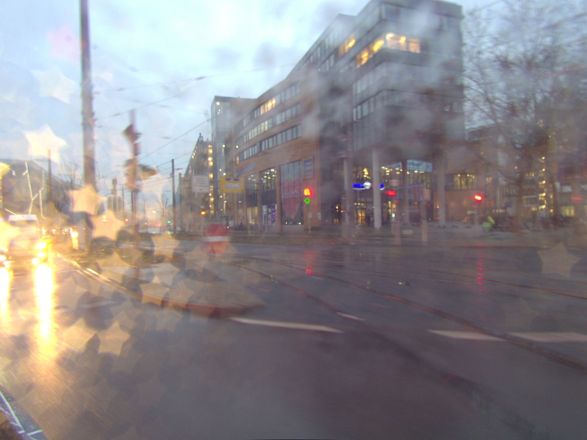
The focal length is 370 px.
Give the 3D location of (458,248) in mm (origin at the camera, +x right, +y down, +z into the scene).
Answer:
(7980, 1332, 17723)

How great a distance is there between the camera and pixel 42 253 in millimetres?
15161

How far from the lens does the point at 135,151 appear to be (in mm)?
10213

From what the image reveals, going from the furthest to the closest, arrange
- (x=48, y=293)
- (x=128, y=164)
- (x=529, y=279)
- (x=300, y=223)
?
(x=300, y=223) > (x=128, y=164) > (x=529, y=279) > (x=48, y=293)

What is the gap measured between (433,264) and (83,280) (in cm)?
1067

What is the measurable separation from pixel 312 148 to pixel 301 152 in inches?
102

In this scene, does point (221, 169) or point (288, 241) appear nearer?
point (221, 169)

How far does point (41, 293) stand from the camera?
8.15 meters

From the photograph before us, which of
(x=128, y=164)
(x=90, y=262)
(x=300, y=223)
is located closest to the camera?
(x=128, y=164)

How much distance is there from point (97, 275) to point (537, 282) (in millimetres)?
11599

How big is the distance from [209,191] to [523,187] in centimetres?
3443

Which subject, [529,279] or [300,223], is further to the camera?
[300,223]

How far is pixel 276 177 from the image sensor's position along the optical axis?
60451mm

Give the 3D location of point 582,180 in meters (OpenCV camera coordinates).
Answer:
(22.29, -2.94, 28.09)

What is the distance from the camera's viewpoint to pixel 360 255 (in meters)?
16.5

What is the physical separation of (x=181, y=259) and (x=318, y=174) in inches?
1463

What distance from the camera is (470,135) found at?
30908 mm

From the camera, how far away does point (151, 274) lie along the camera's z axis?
36.0ft

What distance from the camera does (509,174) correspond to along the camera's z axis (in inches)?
1201

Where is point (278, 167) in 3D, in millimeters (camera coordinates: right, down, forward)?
(-2484, -8339, 59753)

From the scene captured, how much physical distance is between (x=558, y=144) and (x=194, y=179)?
39.6 meters

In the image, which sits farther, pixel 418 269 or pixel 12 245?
pixel 12 245

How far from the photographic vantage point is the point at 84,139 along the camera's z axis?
51.8 ft
